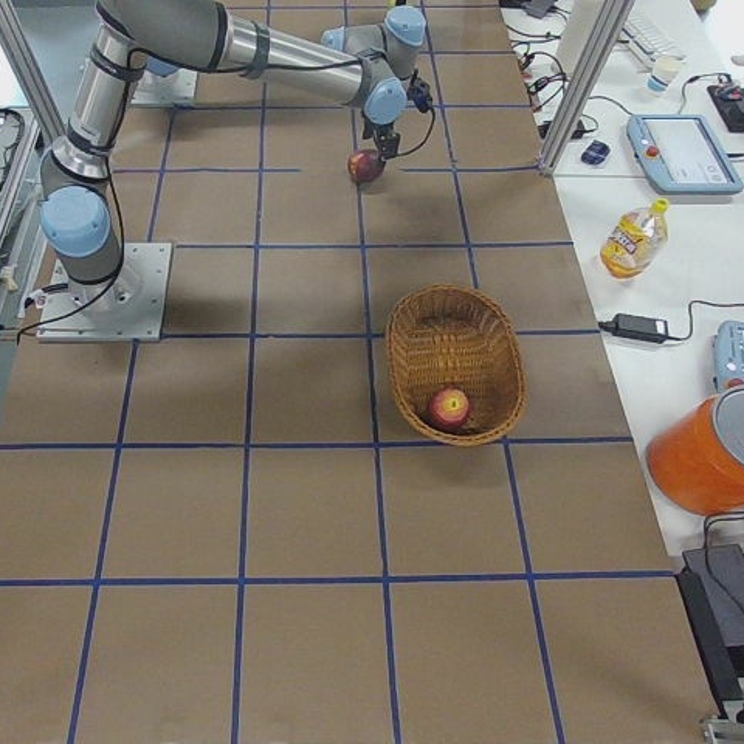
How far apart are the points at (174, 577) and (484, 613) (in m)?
0.51
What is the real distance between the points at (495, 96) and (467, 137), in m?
0.19
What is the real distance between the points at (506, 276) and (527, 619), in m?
0.69
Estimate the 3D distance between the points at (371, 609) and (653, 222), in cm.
100.7
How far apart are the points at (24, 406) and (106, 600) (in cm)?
41.2
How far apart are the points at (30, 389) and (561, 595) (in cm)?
102.6
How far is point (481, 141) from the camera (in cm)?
146.2
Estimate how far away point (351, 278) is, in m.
1.25
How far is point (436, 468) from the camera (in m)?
1.03
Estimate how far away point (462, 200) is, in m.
1.36
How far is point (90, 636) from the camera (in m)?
0.90
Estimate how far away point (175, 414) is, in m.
1.09
